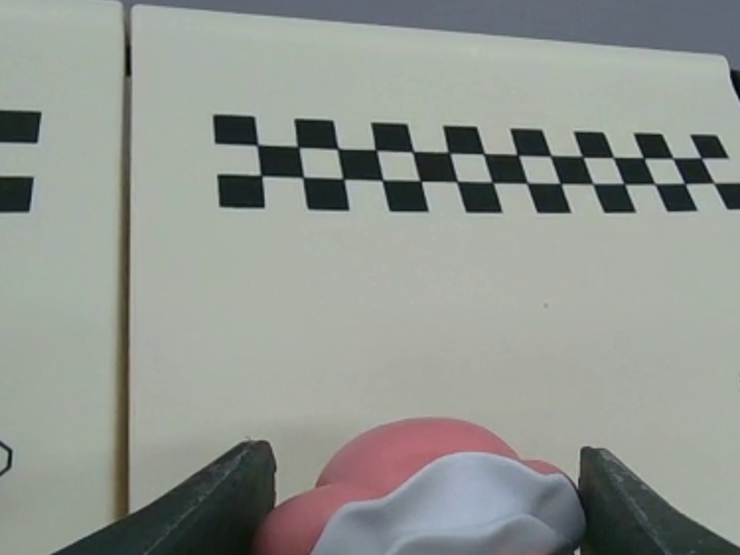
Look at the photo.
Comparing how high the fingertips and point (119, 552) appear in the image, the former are higher.
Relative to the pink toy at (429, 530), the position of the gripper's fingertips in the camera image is higher.
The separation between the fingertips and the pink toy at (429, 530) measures 3.7 cm.
